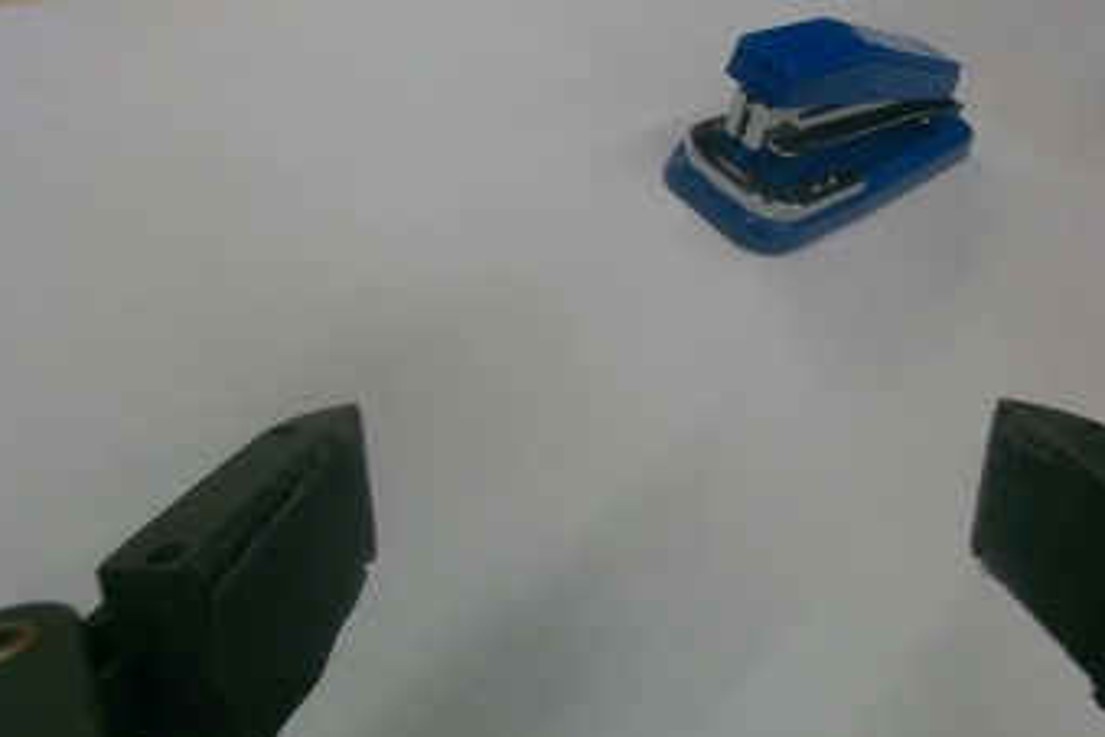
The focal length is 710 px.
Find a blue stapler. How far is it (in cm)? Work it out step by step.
Location: (839, 128)
Opposite edges: (677, 188), (942, 55)
Size in the image = sqrt((942 - 677)^2 + (188 - 55)^2) = 297 px
Physical size: about 10.7 cm
Depth = focal length * physical size / size in the image = 710 * 10.7 / 297 = 25.6 cm
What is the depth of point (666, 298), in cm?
21.5
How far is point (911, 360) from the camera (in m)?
0.213
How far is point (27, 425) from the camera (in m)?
0.160
